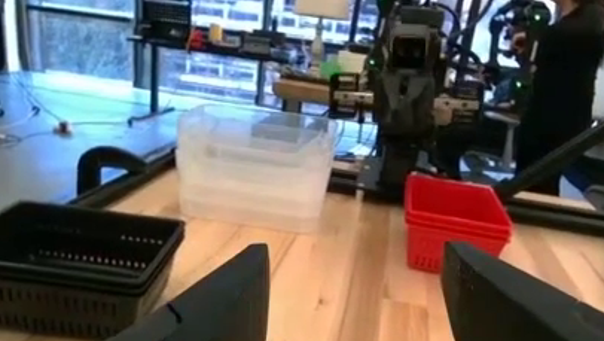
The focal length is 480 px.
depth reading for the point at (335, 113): 628 mm
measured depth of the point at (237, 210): 586 mm
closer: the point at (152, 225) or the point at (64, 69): the point at (152, 225)
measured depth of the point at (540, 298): 74 mm
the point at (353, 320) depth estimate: 431 mm
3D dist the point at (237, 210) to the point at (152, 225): 162 mm
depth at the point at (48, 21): 4714 mm
